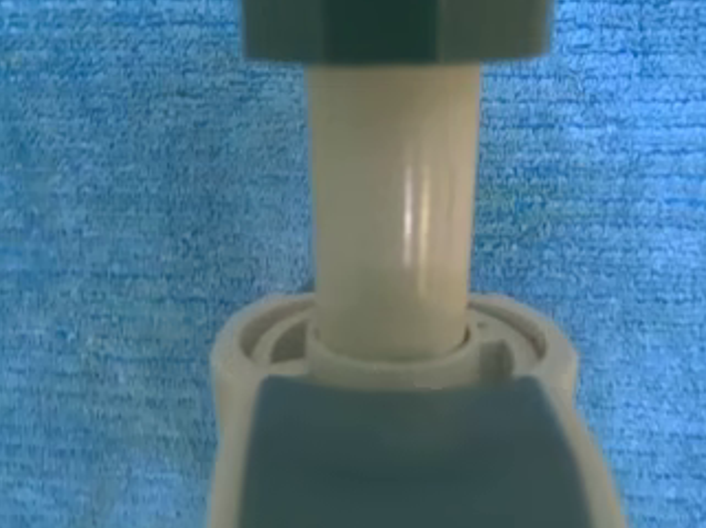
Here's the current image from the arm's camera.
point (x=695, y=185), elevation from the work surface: 0.000 meters
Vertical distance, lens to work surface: 0.237 meters
